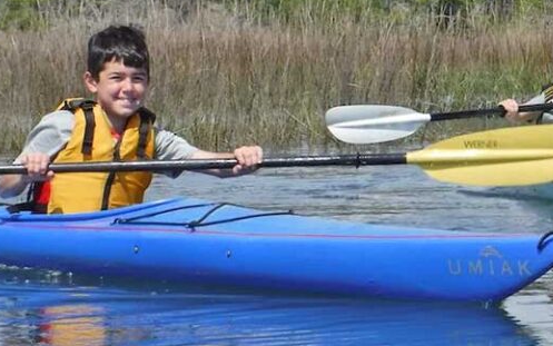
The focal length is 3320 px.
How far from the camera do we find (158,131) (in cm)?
1375

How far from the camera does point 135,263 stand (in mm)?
12894

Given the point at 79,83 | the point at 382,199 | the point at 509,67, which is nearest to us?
the point at 382,199

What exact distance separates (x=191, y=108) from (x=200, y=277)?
40.8 feet

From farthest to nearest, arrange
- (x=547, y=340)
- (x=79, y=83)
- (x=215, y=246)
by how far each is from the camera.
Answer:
(x=79, y=83), (x=215, y=246), (x=547, y=340)

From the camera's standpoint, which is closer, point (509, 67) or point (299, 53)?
point (299, 53)

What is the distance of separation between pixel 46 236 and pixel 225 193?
6.23 m

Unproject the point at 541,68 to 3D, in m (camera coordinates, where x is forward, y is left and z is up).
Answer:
(30.90, -2.46, 0.97)

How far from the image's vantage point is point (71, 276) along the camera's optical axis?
44.2 feet

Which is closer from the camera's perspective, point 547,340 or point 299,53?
point 547,340

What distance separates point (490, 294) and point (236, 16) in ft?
51.8

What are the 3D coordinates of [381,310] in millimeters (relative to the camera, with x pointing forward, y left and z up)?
(11556, -364, -480)

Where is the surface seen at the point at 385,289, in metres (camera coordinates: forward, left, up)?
(11.72, -0.38, -0.41)

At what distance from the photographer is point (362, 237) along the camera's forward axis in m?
11.8

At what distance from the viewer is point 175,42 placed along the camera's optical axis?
25.8 m

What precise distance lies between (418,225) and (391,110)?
90 cm

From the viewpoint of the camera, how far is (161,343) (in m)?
10.7

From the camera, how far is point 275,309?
11.8 meters

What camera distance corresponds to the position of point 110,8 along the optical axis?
2940 cm

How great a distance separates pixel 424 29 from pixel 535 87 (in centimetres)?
271

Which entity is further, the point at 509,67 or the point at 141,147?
the point at 509,67

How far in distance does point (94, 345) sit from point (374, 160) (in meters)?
2.20

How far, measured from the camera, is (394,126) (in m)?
15.4
